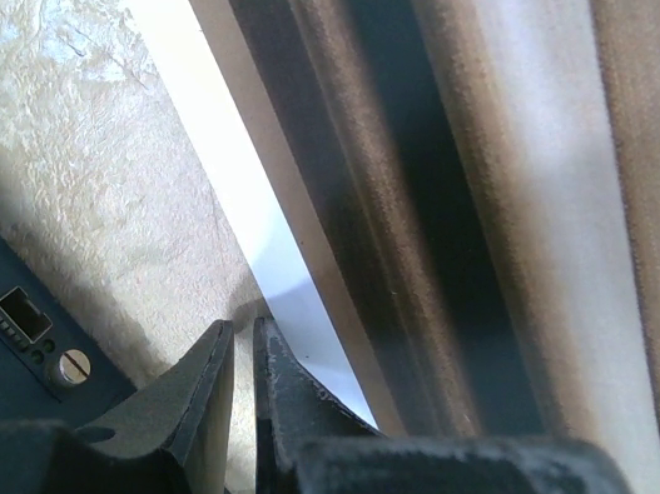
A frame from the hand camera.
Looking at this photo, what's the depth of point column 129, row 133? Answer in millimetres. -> around 131 millimeters
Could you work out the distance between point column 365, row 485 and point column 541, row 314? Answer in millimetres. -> around 113 millimeters
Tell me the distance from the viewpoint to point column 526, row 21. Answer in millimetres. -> around 108 millimeters
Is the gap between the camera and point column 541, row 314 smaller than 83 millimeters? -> no
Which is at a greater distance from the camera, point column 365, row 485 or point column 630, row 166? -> point column 630, row 166
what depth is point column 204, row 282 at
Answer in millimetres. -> around 148 millimeters
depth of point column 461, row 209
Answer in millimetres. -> around 126 millimeters
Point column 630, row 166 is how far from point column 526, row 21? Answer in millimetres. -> around 37 millimeters
